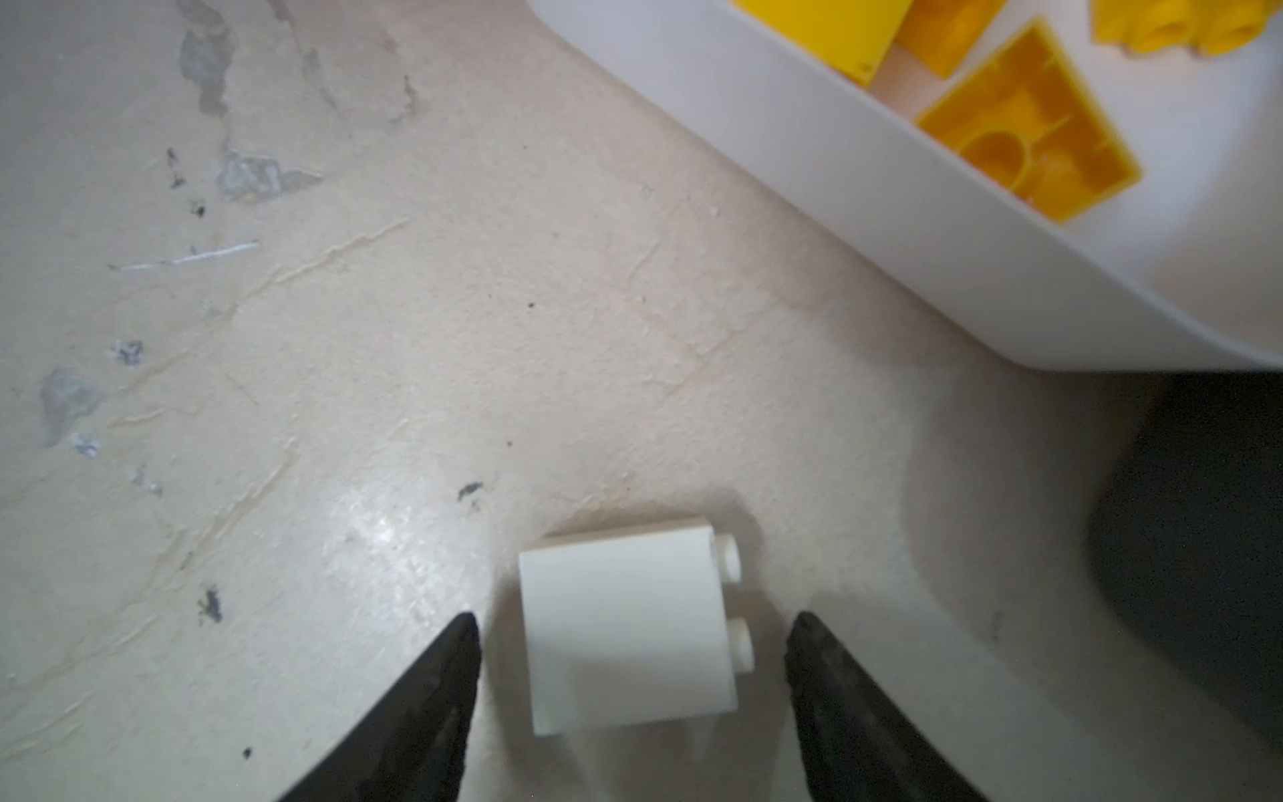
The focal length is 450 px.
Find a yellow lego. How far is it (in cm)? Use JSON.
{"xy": [1022, 121], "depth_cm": 8.3}
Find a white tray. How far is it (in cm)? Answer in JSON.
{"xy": [1049, 291], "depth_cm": 7.4}
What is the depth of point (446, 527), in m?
0.10
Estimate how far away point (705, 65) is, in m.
0.09
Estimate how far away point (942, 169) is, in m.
0.07
